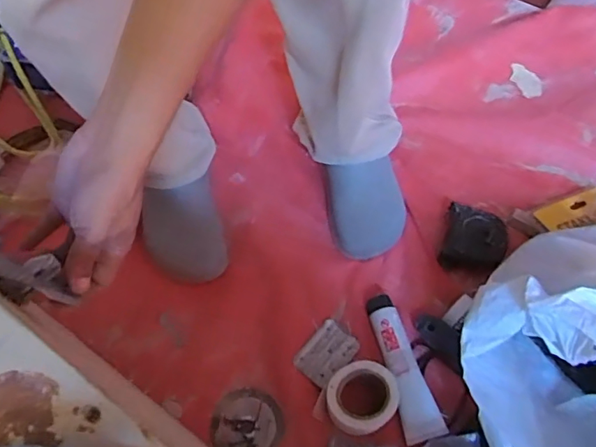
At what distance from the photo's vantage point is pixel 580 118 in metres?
0.81

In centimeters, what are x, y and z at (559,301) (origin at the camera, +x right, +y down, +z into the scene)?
(24.2, 7.2, 48.7)

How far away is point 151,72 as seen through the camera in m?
0.34

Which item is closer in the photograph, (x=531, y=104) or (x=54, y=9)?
(x=54, y=9)

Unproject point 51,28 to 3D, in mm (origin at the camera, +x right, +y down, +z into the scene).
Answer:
(-197, -156, 418)

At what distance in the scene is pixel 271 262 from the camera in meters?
0.72

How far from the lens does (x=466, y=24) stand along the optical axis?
0.90 metres

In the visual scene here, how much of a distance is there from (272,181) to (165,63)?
1.438 ft

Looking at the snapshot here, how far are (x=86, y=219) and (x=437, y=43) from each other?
717 mm

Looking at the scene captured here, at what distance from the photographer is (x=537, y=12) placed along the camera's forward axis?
900 millimetres

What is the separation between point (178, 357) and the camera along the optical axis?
0.66 metres

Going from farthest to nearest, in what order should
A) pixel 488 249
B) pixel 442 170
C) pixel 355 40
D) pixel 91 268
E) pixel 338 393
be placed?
pixel 442 170 > pixel 488 249 > pixel 338 393 > pixel 355 40 > pixel 91 268

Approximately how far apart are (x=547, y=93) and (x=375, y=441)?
0.60m

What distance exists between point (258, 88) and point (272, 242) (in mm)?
246

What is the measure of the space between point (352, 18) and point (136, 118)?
0.21 m

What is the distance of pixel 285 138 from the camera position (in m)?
0.80

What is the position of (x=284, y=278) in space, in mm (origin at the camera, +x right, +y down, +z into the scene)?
(-19, 75, 703)

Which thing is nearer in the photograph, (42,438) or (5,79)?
(42,438)

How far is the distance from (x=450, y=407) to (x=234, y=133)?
1.582 feet

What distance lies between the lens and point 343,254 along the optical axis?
0.70 meters

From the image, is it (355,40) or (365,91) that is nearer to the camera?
(355,40)

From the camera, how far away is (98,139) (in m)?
0.36

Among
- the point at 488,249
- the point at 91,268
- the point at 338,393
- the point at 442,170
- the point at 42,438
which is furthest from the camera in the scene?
the point at 442,170
